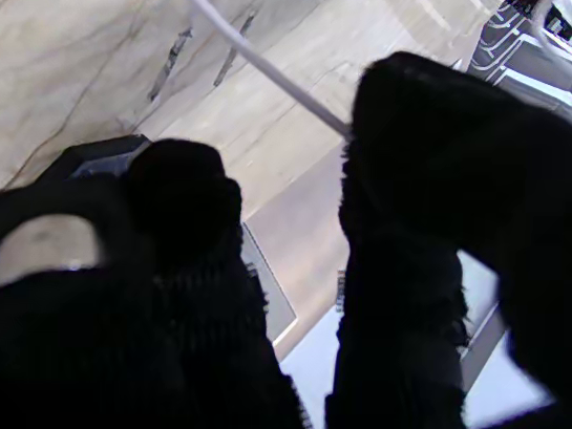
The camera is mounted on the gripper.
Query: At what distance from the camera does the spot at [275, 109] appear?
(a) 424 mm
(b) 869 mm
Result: (a)
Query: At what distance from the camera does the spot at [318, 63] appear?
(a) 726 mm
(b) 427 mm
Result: (b)
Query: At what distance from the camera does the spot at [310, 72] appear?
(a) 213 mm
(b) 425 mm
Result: (b)
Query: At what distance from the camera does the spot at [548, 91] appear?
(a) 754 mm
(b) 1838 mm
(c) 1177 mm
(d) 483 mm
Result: (c)
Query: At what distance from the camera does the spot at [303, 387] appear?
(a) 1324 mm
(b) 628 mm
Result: (b)
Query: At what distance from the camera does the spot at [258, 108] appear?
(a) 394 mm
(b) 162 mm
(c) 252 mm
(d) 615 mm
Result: (a)
